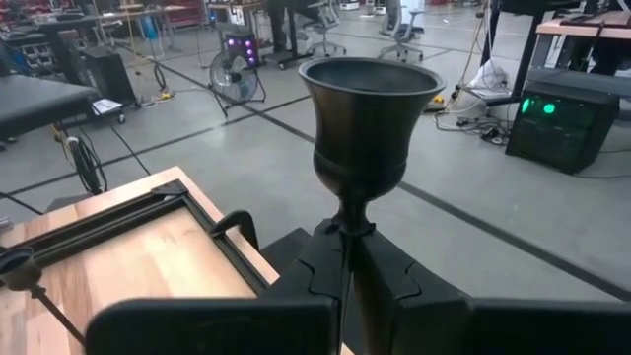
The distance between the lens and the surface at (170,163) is 2.58 metres.
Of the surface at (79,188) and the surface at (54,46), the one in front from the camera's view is the surface at (79,188).
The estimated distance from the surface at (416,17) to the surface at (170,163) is 4.07 metres.
